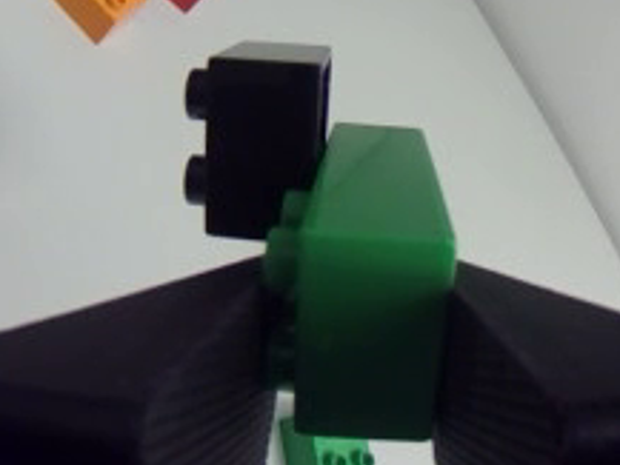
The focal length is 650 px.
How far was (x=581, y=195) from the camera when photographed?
677 mm

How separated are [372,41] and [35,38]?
288 mm

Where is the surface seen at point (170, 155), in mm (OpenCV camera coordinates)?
(-64, -33, 289)

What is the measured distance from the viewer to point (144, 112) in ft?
0.945

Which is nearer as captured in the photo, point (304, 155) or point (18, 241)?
point (304, 155)

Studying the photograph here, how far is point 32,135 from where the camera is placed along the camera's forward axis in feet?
0.788

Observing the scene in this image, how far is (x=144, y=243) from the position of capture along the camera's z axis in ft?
0.856

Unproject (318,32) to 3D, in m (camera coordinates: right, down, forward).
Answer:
(0.005, -0.135, 0.428)

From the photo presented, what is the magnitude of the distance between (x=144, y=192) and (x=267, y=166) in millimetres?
175

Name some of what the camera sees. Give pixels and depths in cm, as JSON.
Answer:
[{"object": "dark green brick", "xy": [364, 286], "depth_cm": 7.9}, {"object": "black brick", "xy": [258, 141], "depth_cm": 10.7}]

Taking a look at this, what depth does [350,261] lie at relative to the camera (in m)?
0.079

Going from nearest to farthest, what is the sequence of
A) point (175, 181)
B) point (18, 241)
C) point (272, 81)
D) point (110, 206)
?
point (272, 81), point (18, 241), point (110, 206), point (175, 181)

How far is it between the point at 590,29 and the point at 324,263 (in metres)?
0.697

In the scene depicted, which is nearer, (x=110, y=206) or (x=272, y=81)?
(x=272, y=81)

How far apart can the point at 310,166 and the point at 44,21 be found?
0.697 feet

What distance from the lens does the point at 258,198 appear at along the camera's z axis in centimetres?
11.1

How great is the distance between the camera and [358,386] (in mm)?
85

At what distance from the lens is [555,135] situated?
0.715 m
